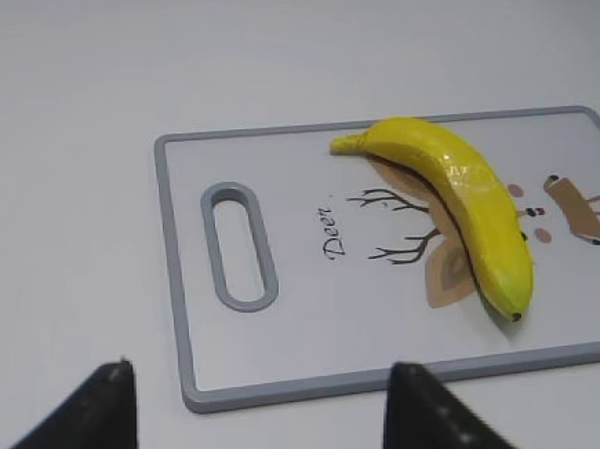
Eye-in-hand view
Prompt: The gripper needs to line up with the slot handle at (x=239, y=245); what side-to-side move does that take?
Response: Left: 0.010 m

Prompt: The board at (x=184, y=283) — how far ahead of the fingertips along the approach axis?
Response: 0.284 m

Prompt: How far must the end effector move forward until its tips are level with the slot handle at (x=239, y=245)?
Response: 0.317 m

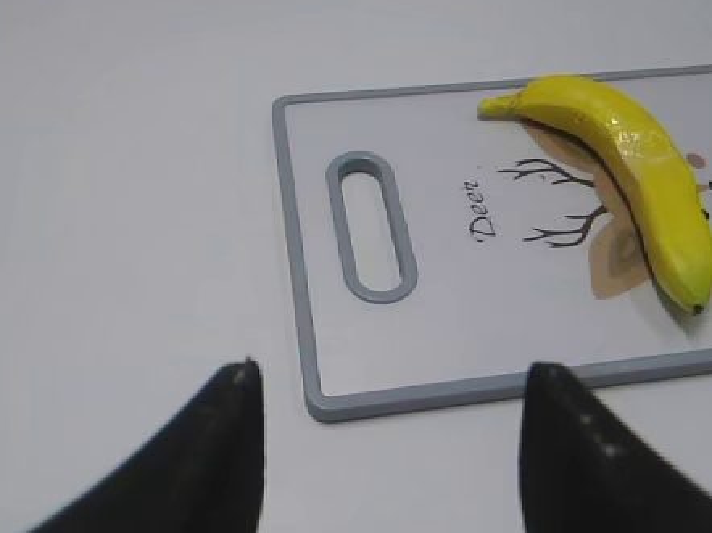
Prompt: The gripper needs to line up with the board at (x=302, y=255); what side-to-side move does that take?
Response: Left: 0.045 m

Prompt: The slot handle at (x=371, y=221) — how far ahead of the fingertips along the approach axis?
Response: 0.319 m

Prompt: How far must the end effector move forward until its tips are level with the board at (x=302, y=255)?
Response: 0.292 m

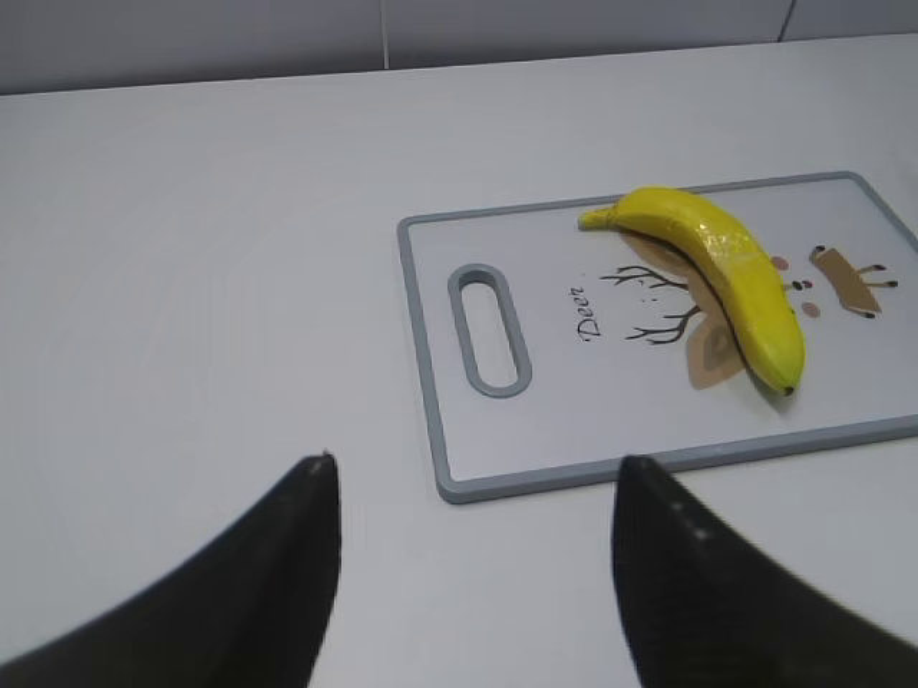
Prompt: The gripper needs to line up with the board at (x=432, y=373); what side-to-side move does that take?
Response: Left: 0.022 m

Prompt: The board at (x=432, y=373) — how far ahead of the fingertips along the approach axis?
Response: 0.283 m

